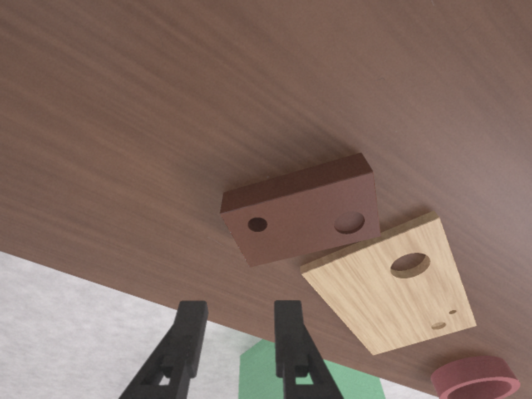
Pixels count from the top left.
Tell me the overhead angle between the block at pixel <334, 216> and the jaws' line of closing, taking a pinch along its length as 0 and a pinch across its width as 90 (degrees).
18
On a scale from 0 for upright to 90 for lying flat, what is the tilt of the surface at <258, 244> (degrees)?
90
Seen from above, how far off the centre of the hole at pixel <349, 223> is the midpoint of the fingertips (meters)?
0.069
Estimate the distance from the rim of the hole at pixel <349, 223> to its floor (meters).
0.003
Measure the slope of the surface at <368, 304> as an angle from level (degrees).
0
